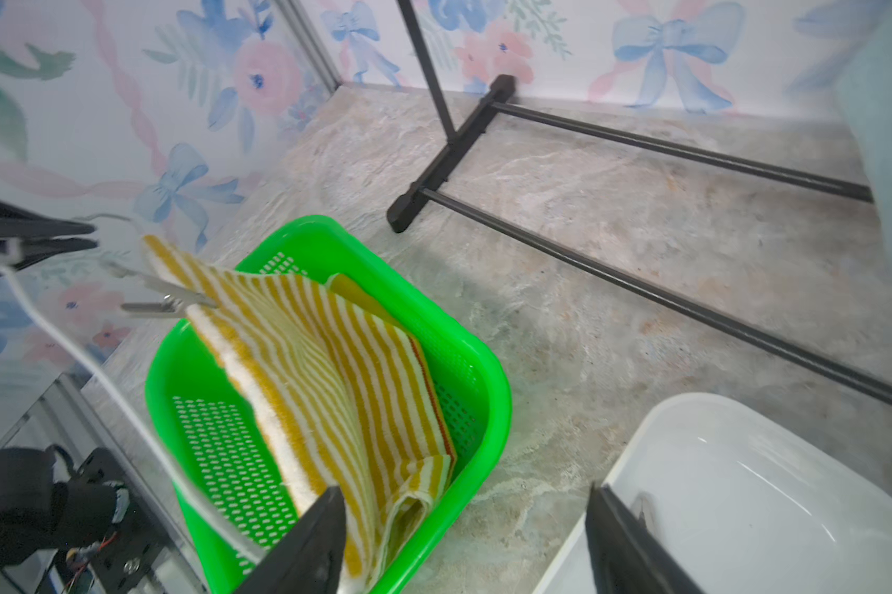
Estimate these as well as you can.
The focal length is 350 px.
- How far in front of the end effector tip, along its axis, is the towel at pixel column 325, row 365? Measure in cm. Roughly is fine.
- 21 cm.
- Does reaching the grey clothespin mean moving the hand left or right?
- Left.
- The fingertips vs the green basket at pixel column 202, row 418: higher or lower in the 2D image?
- Lower.
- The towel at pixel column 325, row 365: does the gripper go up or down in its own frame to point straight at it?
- Down.
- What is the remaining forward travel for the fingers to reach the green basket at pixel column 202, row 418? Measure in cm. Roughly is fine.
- 23 cm.
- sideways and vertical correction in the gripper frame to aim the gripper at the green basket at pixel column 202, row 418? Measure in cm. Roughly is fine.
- Left 30 cm, down 19 cm.
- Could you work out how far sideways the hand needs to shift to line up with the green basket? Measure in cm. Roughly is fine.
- Left 30 cm.
